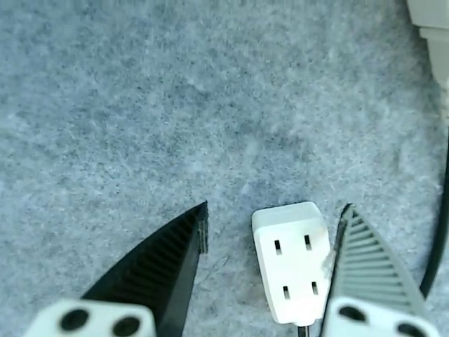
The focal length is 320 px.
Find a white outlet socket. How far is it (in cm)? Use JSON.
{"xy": [292, 260], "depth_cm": 12.8}
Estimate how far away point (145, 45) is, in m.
0.118
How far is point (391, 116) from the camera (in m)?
0.132
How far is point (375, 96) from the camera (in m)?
0.129
